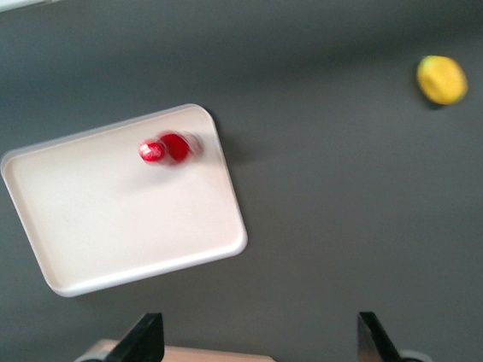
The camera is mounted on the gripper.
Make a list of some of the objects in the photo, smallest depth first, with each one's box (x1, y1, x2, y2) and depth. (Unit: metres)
- red bottle: [138, 131, 202, 166]; 0.459 m
- yellow lemon: [416, 55, 468, 105]; 0.515 m
- white tray: [1, 105, 247, 296]; 0.578 m

